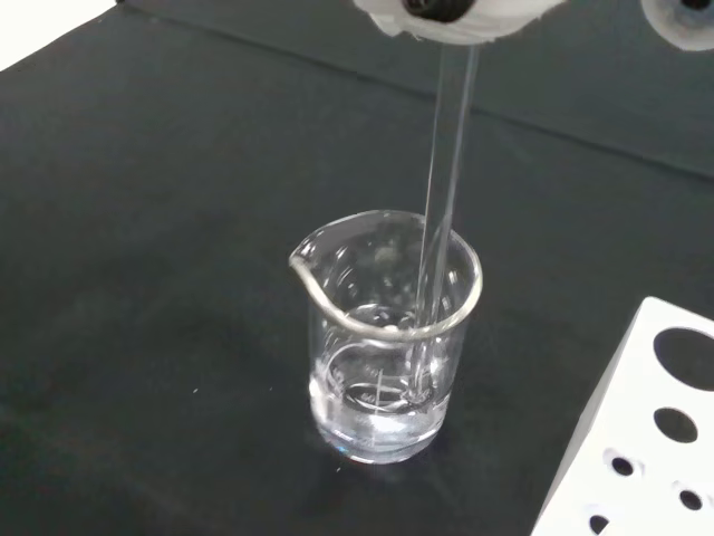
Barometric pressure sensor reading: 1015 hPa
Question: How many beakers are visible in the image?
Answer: One beaker

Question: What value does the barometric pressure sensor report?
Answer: The barometric pressure sensor reports 1015 hPa.

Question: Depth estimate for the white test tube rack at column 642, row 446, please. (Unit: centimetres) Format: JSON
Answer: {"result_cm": 23.5}

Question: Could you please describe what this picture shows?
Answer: The picture shows a transparent beaker holding some clear liquid with a clear rod lowered into it, on a dark surface beside a white object with round holes.

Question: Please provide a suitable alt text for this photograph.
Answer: A clear rod stands in a glass beaker of colorless liquid on a dark surface.

